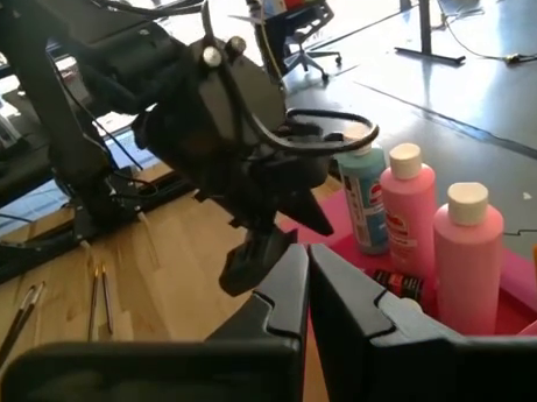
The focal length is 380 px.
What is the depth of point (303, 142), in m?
0.298
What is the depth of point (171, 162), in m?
0.303
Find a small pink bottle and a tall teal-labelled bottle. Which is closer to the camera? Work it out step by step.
Small pink bottle: at (470, 223), depth ≈ 27.2 cm
Tall teal-labelled bottle: at (360, 162), depth ≈ 38.9 cm
Compare the depths: 27.2 < 38.9
Answer: small pink bottle
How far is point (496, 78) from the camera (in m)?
2.488
